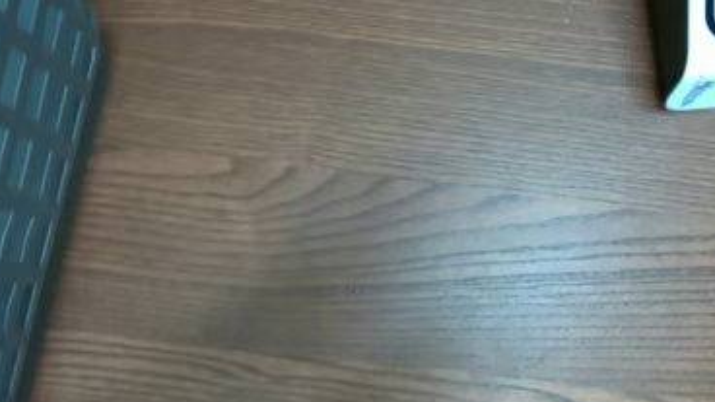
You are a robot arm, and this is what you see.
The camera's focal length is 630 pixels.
The depth of the point at column 309, row 235 is 0.41 m.
In this image, the depth of the point at column 102, row 241 is roughly 0.42 m.
From the viewpoint of this photo, the point at column 251, row 265 is 0.41 m away.
